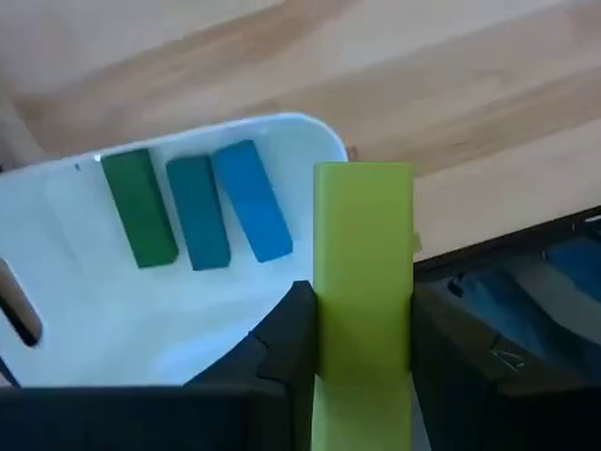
what's the real distance the blue bar at <256, 198> to the yellow-green bar block at <359, 251>
Give it in inches. Answer: 6.4 inches or so.
the depth at the yellow-green bar block at <359, 251>? Give it in inches. Answer: 3.8 inches from the camera.
Next, the distance between the spot at pixel <477, 191> and the white tray at <60, 327>. Give it in inches. Answer: Roughly 11.4 inches in a straight line.
Estimate how far the spot at pixel <508, 293> lies from the spot at pixel <381, 219> in the physical scene. Give it in inches. Answer: approx 10.2 inches
How far is the blue bar at <256, 198> from me, looking through this camera? Give it in inches. Answer: 10.0 inches.
Could you estimate how far the spot at pixel <208, 375> is from the camera? Give it in inches. Answer: I'd say 2.4 inches.
What's the camera depth reading for the white tray at <60, 327>? Give it in inches. Answer: I'd estimate 10.5 inches.
